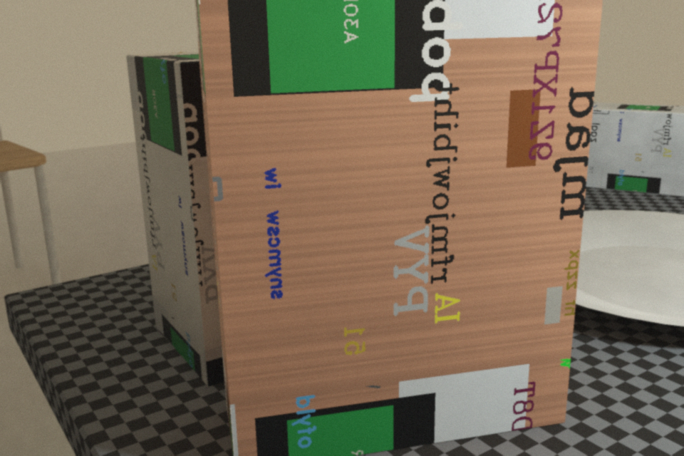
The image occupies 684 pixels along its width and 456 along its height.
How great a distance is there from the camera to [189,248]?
1.192 ft

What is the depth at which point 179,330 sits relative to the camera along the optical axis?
406 millimetres

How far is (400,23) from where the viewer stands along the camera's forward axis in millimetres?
264

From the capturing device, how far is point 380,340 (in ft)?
0.990

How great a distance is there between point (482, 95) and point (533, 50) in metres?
0.027

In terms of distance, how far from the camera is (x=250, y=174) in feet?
0.878

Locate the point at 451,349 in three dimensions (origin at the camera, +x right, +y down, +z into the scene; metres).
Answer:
(0.050, 0.055, 0.311)

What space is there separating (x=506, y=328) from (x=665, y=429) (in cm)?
9.7

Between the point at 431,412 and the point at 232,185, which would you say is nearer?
the point at 232,185

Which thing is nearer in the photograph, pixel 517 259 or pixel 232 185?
pixel 232 185

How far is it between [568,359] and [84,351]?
0.926ft

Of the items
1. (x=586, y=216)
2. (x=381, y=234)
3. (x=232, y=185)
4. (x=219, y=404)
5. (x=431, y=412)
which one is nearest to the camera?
(x=232, y=185)

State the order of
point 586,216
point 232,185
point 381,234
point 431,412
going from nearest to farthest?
point 232,185 → point 381,234 → point 431,412 → point 586,216

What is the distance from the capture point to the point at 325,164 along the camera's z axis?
0.897 ft

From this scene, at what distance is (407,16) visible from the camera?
0.865ft

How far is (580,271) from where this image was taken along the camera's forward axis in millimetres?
524

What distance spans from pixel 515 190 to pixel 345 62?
0.305 ft

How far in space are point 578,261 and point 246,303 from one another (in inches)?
5.94

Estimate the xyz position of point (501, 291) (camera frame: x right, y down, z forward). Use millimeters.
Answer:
(72, 29, 309)

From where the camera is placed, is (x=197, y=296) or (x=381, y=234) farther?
(x=197, y=296)

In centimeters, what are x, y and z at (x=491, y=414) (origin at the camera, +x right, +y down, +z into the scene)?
(7.1, 8.9, 32.7)

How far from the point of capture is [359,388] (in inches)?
12.06

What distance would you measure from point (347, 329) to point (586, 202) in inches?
19.76
